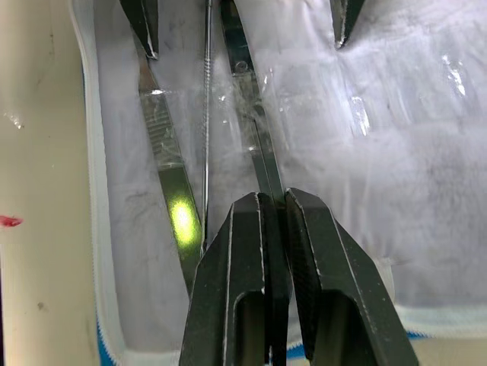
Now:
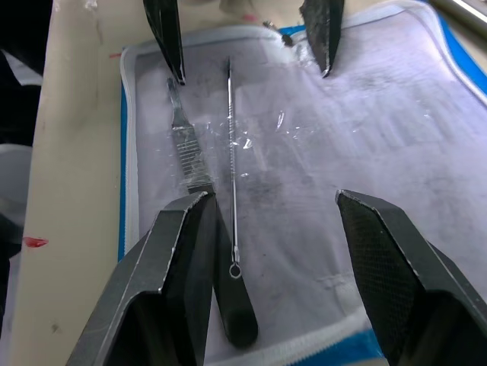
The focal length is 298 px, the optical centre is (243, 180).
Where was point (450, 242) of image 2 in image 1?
[439, 244]
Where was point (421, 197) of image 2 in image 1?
[419, 188]
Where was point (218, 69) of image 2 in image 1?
[194, 5]
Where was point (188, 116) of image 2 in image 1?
[157, 77]
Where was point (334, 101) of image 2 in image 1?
[336, 57]
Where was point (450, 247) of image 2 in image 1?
[438, 249]
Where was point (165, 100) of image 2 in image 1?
[131, 54]
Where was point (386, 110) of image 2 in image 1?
[400, 70]
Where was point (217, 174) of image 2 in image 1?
[190, 154]
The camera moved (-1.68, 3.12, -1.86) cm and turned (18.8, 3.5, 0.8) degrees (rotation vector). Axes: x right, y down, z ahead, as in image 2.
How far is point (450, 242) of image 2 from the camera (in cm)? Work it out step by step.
Same point in image 1: (439, 244)
Lens distortion: small
Without the rotation = (439, 244) rotated by (-18.8, -3.5, -0.8) degrees = (439, 350)
Parallax in y = 350 - 242 = 108 px
Pixels from centre = 350 - 180 = 170 px
Depth = (focal length * move down - pixels from centre * move ahead) / parallax = (298 * 3.12 - 170 * (-1.86)) / 108 = (929.76 - (-316.2)) / 108 = 1245.96 / 108 = 11.5 cm
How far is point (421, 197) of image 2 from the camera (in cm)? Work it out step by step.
Same point in image 1: (419, 188)
Lens distortion: small
Without the rotation = (419, 188) rotated by (-18.8, -3.5, -0.8) degrees = (406, 286)
Parallax in y = 286 - 197 = 89 px
Pixels from centre = 286 - 180 = 106 px
Depth = (focal length * move down - pixels from centre * move ahead) / parallax = (298 * 3.12 - 106 * (-1.86)) / 89 = (929.76 - (-197.16)) / 89 = 1126.92 / 89 = 12.7 cm
